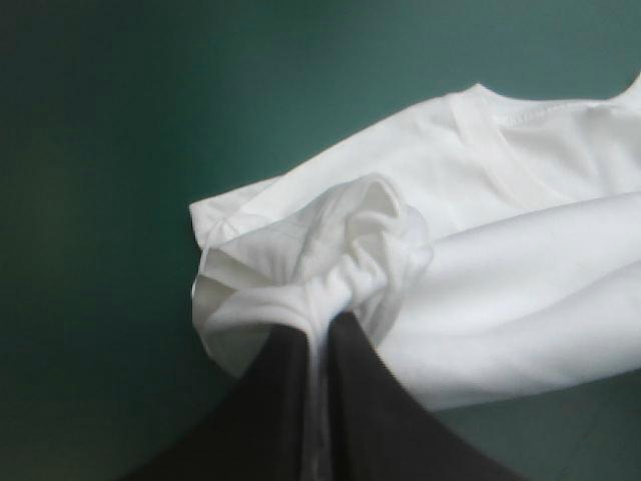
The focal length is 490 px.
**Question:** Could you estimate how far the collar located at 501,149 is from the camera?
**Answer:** 31 cm

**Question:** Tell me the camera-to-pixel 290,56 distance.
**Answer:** 35 cm

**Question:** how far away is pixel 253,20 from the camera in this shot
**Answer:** 36 cm

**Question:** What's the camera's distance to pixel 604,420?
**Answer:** 26 cm

